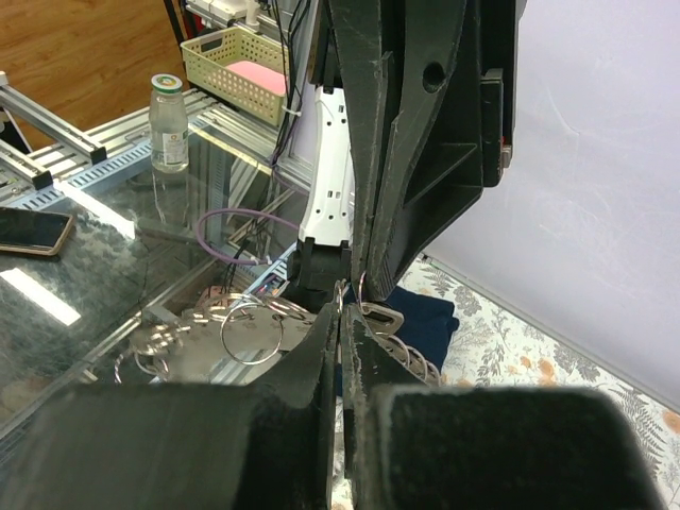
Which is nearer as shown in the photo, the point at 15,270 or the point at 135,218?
the point at 15,270

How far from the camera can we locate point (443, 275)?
79.6 cm

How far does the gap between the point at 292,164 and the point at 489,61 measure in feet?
2.476

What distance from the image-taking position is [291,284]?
0.619 metres

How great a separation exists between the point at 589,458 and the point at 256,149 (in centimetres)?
93.1

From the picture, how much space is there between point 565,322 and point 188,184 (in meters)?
0.775

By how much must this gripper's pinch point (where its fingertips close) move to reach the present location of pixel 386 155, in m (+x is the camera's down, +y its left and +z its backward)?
(-0.057, -0.016, -0.004)

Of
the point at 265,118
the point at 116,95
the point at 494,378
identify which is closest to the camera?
the point at 494,378

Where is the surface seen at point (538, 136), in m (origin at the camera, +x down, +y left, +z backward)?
(-0.193, -0.305, -0.648)

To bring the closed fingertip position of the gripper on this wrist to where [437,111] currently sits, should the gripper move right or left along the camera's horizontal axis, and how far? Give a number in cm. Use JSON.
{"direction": "right", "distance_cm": 3.4}

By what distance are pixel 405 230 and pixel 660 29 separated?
0.576m

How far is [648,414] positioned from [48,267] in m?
0.987

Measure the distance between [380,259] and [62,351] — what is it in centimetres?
53.4

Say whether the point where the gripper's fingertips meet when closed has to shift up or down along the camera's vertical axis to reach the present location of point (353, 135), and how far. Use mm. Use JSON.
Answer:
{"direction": "up", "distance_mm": 66}

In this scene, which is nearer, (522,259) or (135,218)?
(135,218)

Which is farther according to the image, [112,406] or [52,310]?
[52,310]

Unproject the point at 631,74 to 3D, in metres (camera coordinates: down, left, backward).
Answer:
(-0.247, -0.385, -0.549)

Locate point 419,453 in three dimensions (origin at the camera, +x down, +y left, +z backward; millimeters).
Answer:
(14, -6, -31)

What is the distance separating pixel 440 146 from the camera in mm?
179

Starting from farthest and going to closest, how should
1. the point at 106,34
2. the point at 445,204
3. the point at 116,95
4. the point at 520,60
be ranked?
1. the point at 116,95
2. the point at 106,34
3. the point at 520,60
4. the point at 445,204

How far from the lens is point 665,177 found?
1.953 feet

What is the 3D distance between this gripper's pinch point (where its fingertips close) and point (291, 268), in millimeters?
419

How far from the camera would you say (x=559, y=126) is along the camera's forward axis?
62.5cm

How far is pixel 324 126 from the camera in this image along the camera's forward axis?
50.5cm

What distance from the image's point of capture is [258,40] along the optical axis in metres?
1.092

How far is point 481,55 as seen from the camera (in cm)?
16.4

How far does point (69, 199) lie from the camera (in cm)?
67.5
